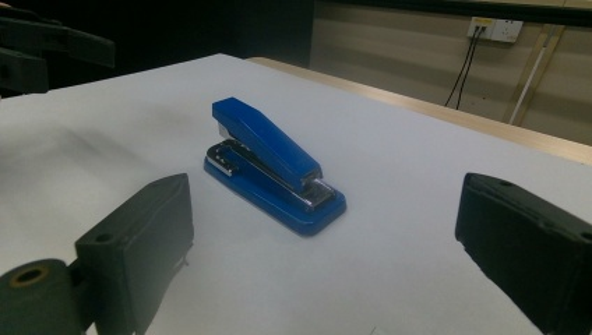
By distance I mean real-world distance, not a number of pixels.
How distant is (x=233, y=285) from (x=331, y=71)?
163.8 cm

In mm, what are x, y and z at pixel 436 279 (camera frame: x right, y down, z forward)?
(85, 68, 183)

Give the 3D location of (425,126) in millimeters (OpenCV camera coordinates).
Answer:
(152, -48, 356)

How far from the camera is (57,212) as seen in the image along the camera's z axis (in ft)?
0.748

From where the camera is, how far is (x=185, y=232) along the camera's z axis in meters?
0.087

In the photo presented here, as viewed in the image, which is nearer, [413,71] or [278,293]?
[278,293]

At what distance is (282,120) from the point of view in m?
0.365

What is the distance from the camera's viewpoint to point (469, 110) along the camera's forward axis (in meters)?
1.359

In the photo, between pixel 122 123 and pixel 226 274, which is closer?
pixel 226 274

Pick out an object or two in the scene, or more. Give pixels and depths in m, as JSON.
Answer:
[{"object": "stapler", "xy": [272, 164], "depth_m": 0.225}, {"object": "wall socket", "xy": [497, 28], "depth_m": 1.156}]

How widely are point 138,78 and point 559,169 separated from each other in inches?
22.25

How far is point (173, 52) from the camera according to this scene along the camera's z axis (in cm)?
87.9

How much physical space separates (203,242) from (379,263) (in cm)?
11.7

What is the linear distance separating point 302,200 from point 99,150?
0.741 ft

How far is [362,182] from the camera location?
0.865 feet

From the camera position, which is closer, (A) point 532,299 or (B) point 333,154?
(A) point 532,299

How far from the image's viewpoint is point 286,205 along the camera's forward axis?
22.1cm

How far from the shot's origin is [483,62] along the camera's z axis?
1.245 m
